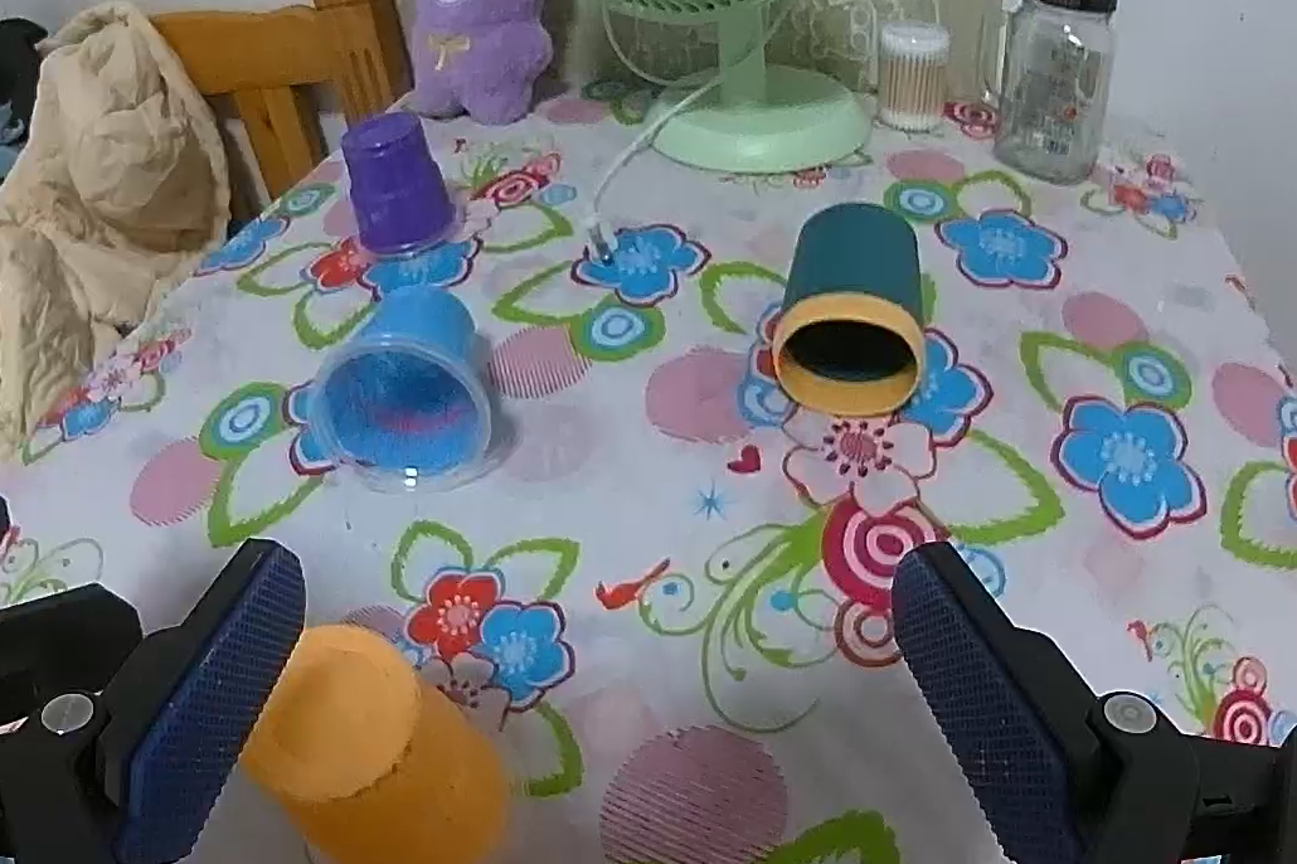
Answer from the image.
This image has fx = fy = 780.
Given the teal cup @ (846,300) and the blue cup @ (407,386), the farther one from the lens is the blue cup.
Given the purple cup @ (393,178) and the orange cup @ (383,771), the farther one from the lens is the purple cup.
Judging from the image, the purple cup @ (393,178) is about 9 cm long.
